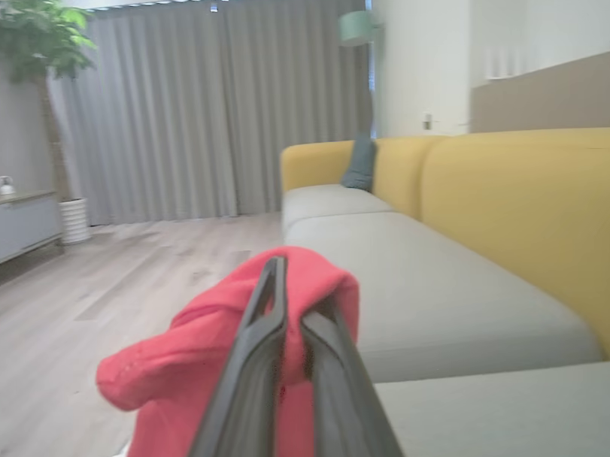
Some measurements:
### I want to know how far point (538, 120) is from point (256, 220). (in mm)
2571 mm

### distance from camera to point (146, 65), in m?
3.551 m

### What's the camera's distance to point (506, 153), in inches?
41.6 in

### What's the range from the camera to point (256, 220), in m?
3.535 m

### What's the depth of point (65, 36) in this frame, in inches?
110.5 in

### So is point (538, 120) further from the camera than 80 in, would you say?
no

